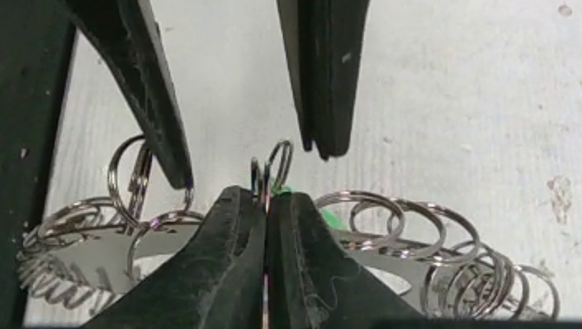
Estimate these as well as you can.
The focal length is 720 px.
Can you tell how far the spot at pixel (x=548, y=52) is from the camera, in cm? About 35.3 centimetres from the camera.
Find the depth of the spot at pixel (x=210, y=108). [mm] Estimated at 327 millimetres.
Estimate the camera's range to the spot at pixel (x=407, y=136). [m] About 0.330 metres from the camera.
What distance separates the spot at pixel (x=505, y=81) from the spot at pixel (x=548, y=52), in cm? Approximately 3.0 centimetres.
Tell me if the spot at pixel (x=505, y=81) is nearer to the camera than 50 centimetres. yes
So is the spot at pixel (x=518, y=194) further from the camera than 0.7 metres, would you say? no
